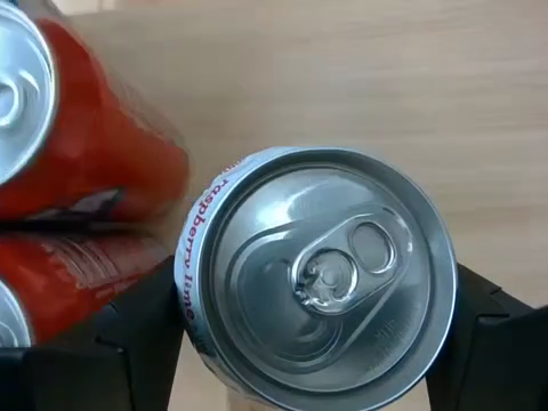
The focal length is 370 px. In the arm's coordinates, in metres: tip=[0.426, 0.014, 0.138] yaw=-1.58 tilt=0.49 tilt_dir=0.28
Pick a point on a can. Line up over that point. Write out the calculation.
Can: pixel (314, 267)
Spot straight below the gripper: (274, 272)
Gap right in the picture ≈ 0.011 m
Gap up in the picture ≈ 0.003 m
Picture right, in the arm's axes = (cos(yaw), sin(yaw)) = (cos(-1.58), sin(-1.58)) = (-0.009, -1.000)
Picture up, in the arm's axes = (-sin(yaw), cos(yaw)) = (1.000, -0.009)
Move = gap right · picture right + gap up · picture up = 0.011 · (-0.009, -1.000) + 0.003 · (1.000, -0.009) = (0.003, -0.011) m
Target = tip + move = (0.426, 0.014) + (0.003, -0.011) = (0.429, 0.003) m
Length of the move = √(0.003² + (-0.011)²) = 0.011 m
Lined up already (within 0.02 m)? 0.011 < 0.02, so yes
